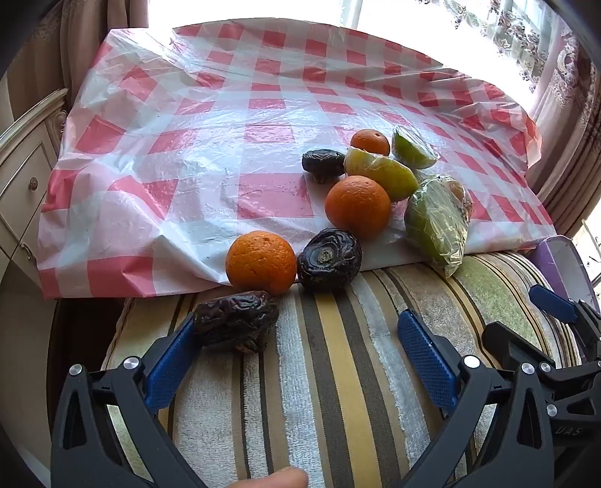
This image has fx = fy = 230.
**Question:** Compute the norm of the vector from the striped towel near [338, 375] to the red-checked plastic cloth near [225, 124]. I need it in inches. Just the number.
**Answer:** 11.3

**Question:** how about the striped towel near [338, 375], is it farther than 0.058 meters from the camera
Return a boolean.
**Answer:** True

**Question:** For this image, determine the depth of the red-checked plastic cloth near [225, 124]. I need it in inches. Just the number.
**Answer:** 9.8

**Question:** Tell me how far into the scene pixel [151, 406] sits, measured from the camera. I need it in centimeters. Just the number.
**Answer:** 4.8

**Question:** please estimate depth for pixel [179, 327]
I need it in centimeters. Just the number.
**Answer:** 8.6

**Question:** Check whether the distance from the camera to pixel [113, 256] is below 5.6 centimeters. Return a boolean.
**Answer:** False

